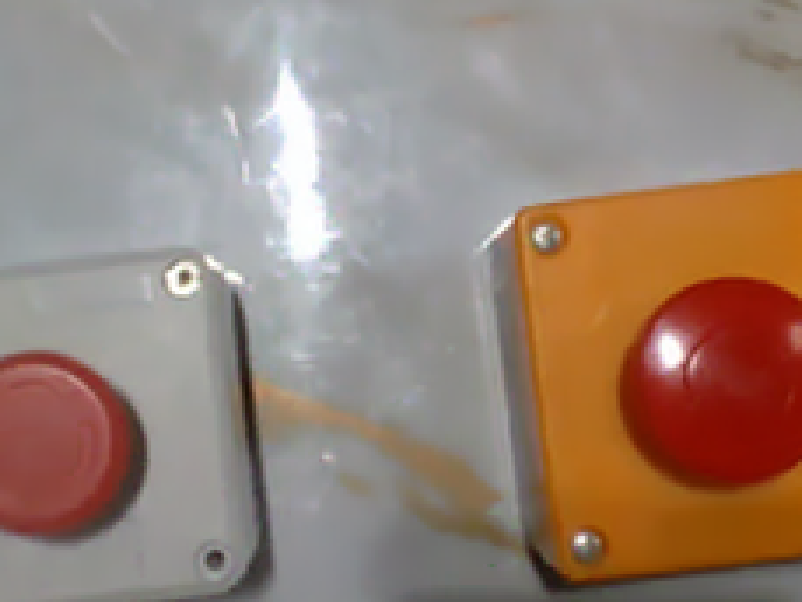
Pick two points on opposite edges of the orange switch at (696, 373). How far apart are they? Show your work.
Actual span ≈ 7.7 cm
Edge pixels: (673, 191), (722, 566)
Span in the image = sqrt((722 - 673)^2 + (566 - 191)^2) = 378 px
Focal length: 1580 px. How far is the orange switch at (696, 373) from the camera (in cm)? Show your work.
Distance from the camera = focal length * actual span / span in the image = 1580 * 7.7 / 378 = 32.2 cm
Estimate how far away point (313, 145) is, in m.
0.391
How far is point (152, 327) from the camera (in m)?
0.322
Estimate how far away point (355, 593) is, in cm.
38.9
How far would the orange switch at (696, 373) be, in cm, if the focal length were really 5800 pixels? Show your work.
Distance from the camera = focal length * actual span / span in the image = 5800 * 7.7 / 378 = 118.1 cm
